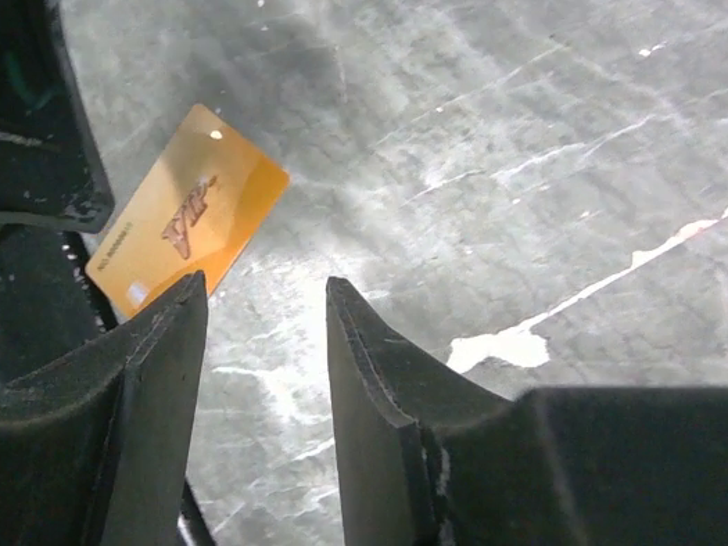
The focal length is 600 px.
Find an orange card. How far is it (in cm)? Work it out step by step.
Position in the image: (212, 187)
Endpoints: (122, 314), (244, 140)
Size in the image = sqrt((244 - 122)**2 + (314 - 140)**2) = 213 px
Real size ~ 8.5 cm
Distance from the camera = focal length * real size / size in the image = 600 * 8.5 / 213 = 23.9 cm
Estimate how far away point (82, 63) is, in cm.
26.8
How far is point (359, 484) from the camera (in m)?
0.082
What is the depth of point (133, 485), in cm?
8.1
